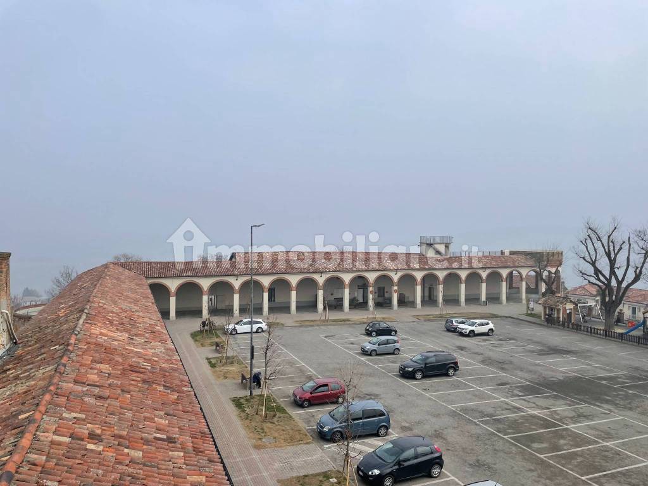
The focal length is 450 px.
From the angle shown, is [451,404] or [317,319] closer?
[451,404]

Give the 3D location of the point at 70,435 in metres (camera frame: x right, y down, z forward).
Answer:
(-3.85, 2.92, 6.82)

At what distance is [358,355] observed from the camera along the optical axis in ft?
99.7

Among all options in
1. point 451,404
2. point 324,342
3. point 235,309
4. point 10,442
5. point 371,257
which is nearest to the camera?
point 10,442

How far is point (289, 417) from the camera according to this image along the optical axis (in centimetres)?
1927

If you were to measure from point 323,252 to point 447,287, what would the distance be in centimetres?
1845

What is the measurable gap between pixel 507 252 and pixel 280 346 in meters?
43.7

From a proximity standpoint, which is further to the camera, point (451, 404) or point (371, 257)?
point (371, 257)

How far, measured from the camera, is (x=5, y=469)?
5395mm

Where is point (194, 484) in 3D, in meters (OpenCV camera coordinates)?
(-1.87, 3.49, 6.49)

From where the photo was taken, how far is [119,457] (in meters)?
6.63

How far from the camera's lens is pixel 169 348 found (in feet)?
43.1

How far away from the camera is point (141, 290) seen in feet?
80.7

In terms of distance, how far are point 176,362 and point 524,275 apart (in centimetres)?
5331

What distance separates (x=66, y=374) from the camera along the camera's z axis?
8961 millimetres

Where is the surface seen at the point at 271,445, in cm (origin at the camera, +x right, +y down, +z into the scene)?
(-194, 743, 1648)

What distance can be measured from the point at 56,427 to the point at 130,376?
120 inches

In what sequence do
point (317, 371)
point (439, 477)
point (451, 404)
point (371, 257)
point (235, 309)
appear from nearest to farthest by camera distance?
point (439, 477), point (451, 404), point (317, 371), point (235, 309), point (371, 257)

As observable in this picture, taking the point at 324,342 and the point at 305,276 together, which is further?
the point at 305,276

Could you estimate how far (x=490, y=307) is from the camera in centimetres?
5403

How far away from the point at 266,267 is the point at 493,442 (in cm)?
3198

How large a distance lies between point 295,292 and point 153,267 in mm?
14342

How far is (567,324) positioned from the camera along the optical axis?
42.2 metres
